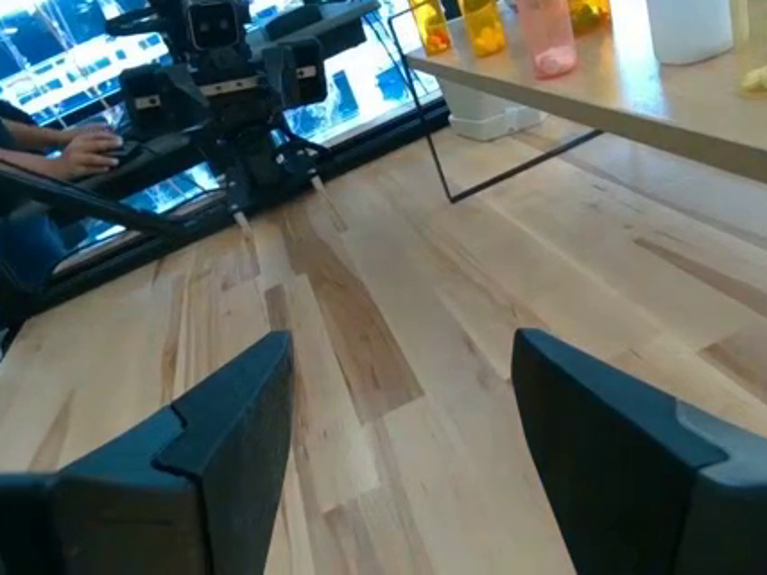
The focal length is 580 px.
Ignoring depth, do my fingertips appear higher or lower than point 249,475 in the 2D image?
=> higher
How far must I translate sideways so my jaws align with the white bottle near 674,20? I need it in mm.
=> right 121 mm
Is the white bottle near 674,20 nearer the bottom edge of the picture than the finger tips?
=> no
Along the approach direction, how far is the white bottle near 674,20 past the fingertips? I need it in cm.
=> 16.3 cm
